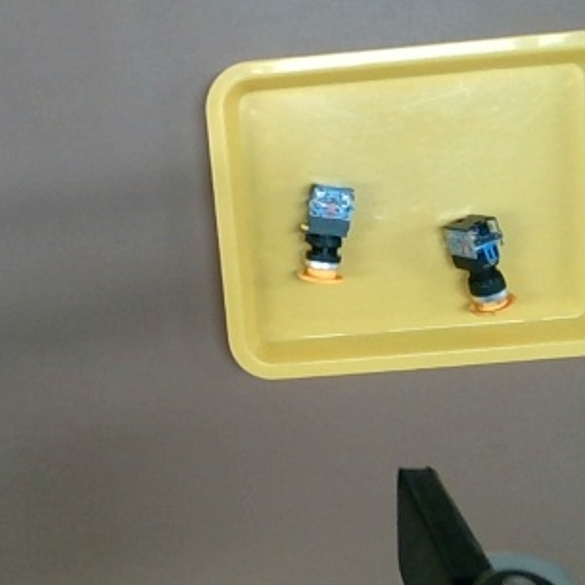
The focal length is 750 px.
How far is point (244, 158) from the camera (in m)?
0.620
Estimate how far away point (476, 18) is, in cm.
59.3
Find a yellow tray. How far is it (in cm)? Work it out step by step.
Location: (513, 129)
Edges: (414, 47), (442, 364)
Apparent size = sqrt((442 - 414)^2 + (364 - 47)^2) = 318 px
True size: about 26.0 cm
Distance from the camera = focal length * true size / apparent size = 750 * 26.0 / 318 = 61.3 cm
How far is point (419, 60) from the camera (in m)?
0.580
